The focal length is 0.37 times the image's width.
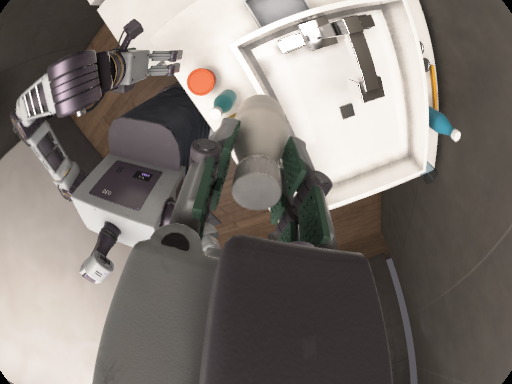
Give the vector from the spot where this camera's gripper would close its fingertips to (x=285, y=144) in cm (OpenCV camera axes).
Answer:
(2.4, -2.0, 0.8)

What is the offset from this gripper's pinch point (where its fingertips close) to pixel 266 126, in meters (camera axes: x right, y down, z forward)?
(0.008, -0.029, -0.007)

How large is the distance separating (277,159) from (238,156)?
2.6 cm

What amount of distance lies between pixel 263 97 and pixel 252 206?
0.386ft

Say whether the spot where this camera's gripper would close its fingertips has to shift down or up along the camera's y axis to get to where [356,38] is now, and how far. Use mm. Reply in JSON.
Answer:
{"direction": "up", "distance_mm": 222}

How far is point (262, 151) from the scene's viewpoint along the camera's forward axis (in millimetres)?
115

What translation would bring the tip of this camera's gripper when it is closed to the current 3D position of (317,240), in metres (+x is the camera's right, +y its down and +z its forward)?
(0.026, 0.038, -0.062)

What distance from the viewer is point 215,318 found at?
0.021m

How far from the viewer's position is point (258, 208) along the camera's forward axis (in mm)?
110

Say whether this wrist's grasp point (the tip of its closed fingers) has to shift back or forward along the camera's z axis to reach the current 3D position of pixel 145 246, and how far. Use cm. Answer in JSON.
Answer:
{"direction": "back", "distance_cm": 9.3}

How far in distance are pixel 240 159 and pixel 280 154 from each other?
1.15 inches

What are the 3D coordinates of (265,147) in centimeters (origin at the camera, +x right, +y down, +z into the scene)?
(0.6, -2.8, 11.7)

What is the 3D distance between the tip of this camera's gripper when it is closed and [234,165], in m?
1.426

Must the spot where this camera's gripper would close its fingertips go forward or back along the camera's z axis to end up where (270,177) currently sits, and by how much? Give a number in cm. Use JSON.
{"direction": "back", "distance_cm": 4.0}

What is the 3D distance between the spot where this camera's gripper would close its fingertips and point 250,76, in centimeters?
32.7

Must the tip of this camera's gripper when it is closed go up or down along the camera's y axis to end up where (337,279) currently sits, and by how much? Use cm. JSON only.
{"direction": "down", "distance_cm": 3.3}

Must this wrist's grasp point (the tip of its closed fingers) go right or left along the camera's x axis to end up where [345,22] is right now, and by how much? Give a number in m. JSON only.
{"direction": "right", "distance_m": 0.134}

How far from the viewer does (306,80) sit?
433mm

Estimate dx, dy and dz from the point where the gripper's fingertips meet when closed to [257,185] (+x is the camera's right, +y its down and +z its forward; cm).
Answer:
(0.1, 1.4, -3.6)

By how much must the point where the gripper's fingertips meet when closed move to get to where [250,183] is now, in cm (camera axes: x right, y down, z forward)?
(-0.2, 1.3, -3.7)
